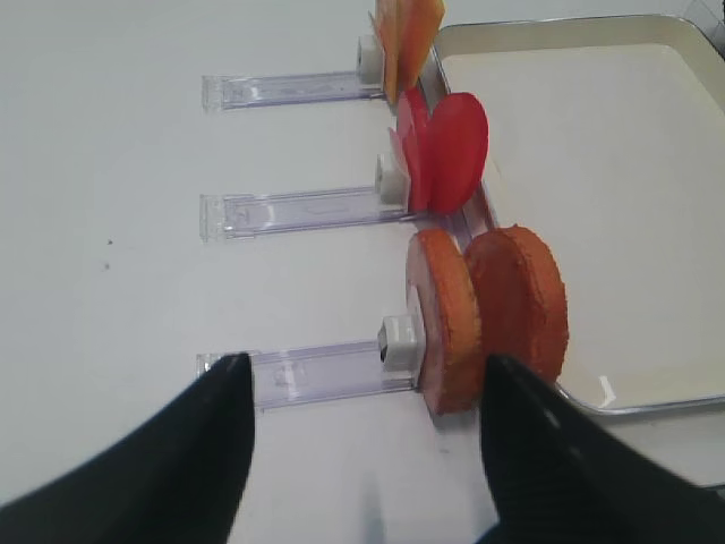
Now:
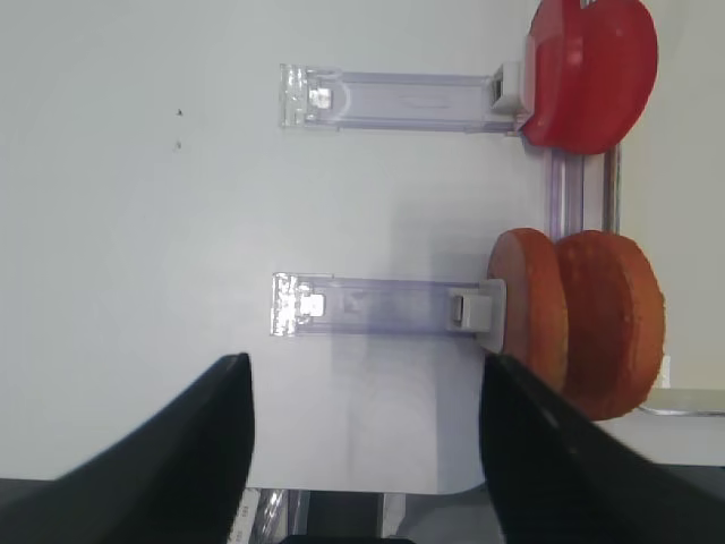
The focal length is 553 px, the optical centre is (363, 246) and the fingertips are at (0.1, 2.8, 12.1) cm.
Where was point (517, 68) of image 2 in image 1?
[389, 154]
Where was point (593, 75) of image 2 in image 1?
[442, 143]
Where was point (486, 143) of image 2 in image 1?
[386, 231]
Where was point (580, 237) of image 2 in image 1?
[476, 241]
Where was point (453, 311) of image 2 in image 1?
[379, 346]
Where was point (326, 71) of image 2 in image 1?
[241, 197]
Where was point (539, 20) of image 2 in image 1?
[400, 126]
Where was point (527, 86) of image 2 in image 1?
[399, 162]
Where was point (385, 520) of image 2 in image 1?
out of view
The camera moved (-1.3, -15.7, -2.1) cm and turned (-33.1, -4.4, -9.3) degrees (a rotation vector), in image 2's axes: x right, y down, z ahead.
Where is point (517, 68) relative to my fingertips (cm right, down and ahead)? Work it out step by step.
Same point in image 1: (389, 154)
Lens distortion: small
With the camera's turn undone = (389, 154) rotated by (33.1, 4.4, 9.3) degrees = (501, -250)
Parallax in y = -250 − 68 = -318 px
Pixels from centre = -250 − 246 = -496 px
Depth = (focal length × move down − pixels from centre × move ahead) ÷ parallax = (553 × (-15.7) − (-496) × (-2.1)) ÷ (-318) = (-8682.1 − 1041.6) ÷ (-318) = -9723.7 ÷ (-318) = 30.6 cm
Right of the camera = (x − centre x) × depth ÷ focal length = (517 − 363) × 30.6 ÷ 553 = 8.5 cm
Down from the camera = (y − centre y) × depth ÷ focal length = (68 − 246) × 30.6 ÷ 553 = -9.8 cm
Offset = (right, down, depth) − fingertips = (8.5, -9.8, 30.6) − (0.1, 2.8, 12.1) = (8.4, -12.6, 18.5) cm
Between the fingers? no
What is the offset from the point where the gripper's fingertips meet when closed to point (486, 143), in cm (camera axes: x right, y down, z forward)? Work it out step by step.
Same point in image 1: (386, 231)
Lens distortion: small
With the camera's turn undone = (386, 231) rotated by (33.1, 4.4, 9.3) degrees = (472, -127)
Parallax in y = -127 − 143 = -270 px
Pixels from centre = -127 − 246 = -373 px
Depth = (focal length × move down − pixels from centre × move ahead) ÷ parallax = (553 × (-15.7) − (-373) × (-2.1)) ÷ (-270) = (-8682.1 − 783.3) ÷ (-270) = -9465.4 ÷ (-270) = 35.1 cm
Right of the camera = (x − centre x) × depth ÷ focal length = (486 − 363) × 35.1 ÷ 553 = 7.8 cm
Down from the camera = (y − centre y) × depth ÷ focal length = (143 − 246) × 35.1 ÷ 553 = -6.5 cm
Offset = (right, down, depth) − fingertips = (7.8, -6.5, 35.1) − (0.1, 2.8, 12.1) = (7.7, -9.3, 23.0) cm
Between the fingers? no
